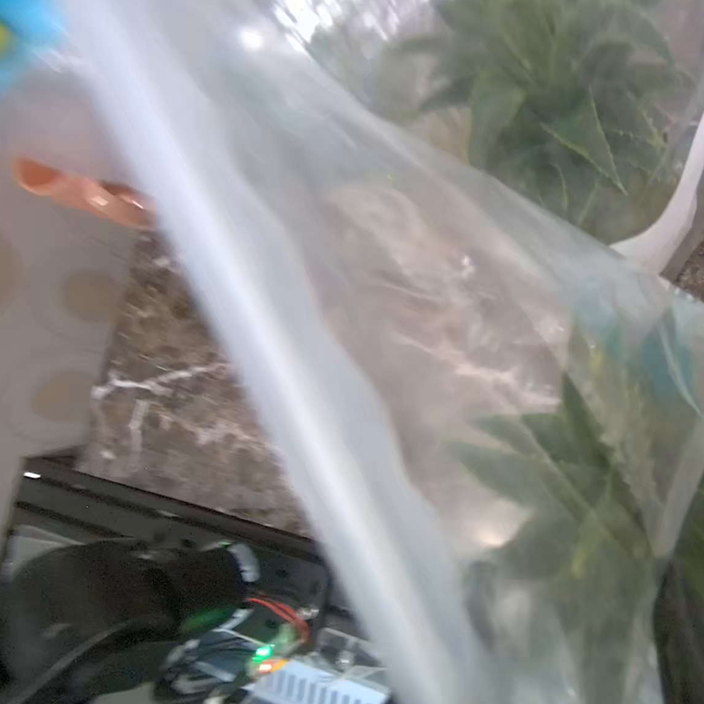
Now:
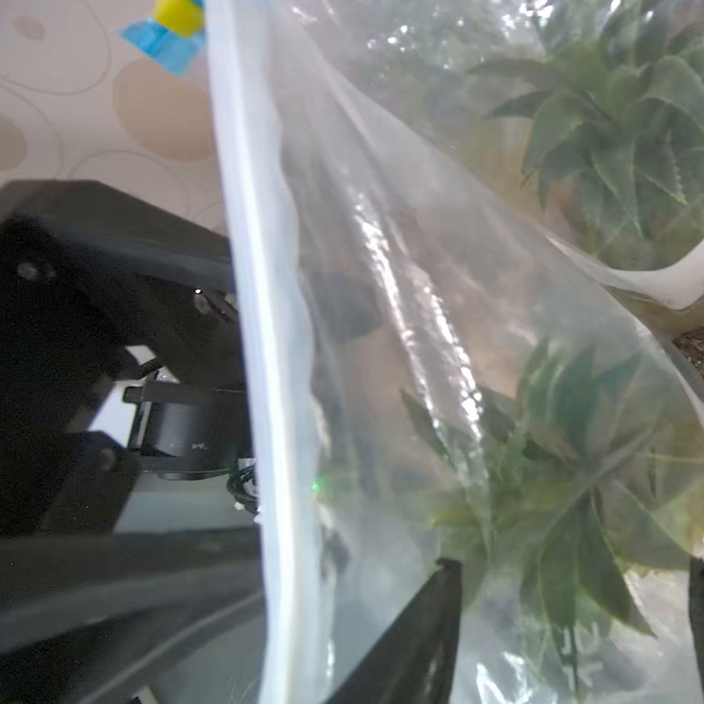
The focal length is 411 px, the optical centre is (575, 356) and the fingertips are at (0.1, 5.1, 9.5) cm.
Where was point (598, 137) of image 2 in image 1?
[538, 109]
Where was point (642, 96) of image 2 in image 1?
[589, 44]
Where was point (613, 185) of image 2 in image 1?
[582, 150]
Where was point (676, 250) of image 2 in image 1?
[656, 204]
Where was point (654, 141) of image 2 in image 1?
[609, 91]
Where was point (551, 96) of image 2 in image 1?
[477, 78]
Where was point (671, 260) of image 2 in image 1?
[652, 218]
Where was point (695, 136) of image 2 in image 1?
[654, 73]
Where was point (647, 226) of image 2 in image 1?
[626, 185]
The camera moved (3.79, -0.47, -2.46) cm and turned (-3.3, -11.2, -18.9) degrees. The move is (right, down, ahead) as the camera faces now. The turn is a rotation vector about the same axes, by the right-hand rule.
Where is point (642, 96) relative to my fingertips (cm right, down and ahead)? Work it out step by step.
Match in image 1: (589, 44)
Lens distortion: small
With the camera's turn undone = (589, 44) rotated by (3.3, 11.2, 18.9) degrees = (789, 25)
Disparity in x = 789 - 642 = 147 px
Pixels from centre = 789 - 575 = 214 px
Depth = (focal length × move right - pixels from centre × move ahead) / disparity = (411 × 3.79 - 214 × (-2.46)) / 147 = (1557.69 - (-526.44)) / 147 = 2084.13 / 147 = 14.2 cm
Right of the camera ≈ 2.3 cm
Down from the camera ≈ -8.4 cm
From the fingertips = (right, down, depth) - fingertips = (2.3, -8.4, 14.2) - (0.1, 5.1, 9.5) = (2.2, -13.5, 4.7) cm
Between the fingers? no
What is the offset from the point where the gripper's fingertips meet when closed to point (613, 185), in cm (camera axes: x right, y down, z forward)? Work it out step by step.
Match in image 1: (582, 150)
Lens distortion: small
With the camera's turn undone = (582, 150) rotated by (3.3, 11.2, 18.9) degrees = (740, 139)
Disparity in x = 740 - 613 = 127 px
Pixels from centre = 740 - 575 = 165 px
Depth = (focal length × move right - pixels from centre × move ahead) / disparity = (411 × 3.79 - 165 × (-2.46)) / 127 = (1557.69 - (-405.9)) / 127 = 1963.59 / 127 = 15.5 cm
Right of the camera ≈ 1.4 cm
Down from the camera ≈ -6.0 cm
From the fingertips = (right, down, depth) - fingertips = (1.4, -6.0, 15.5) - (0.1, 5.1, 9.5) = (1.3, -11.1, 6.0) cm
Between the fingers? no
